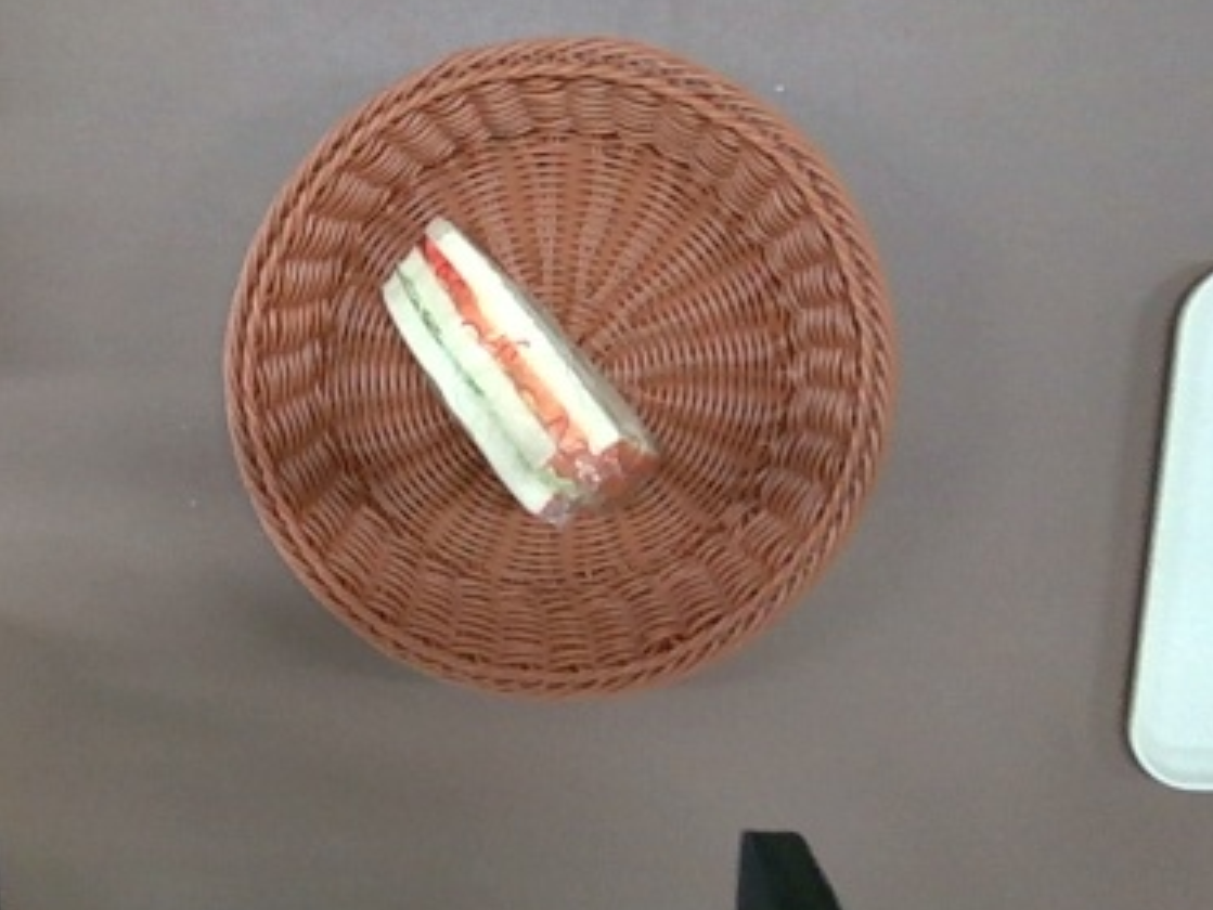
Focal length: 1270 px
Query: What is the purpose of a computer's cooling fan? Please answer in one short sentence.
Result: It moves air to carry heat away from the computer's components.
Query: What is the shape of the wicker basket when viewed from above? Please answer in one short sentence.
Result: The wicker basket is round.
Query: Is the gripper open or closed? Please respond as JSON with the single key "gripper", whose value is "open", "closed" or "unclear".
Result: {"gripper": "unclear"}
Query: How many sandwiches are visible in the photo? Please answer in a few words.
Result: One sandwich.
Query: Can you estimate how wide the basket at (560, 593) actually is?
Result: 29.1 cm
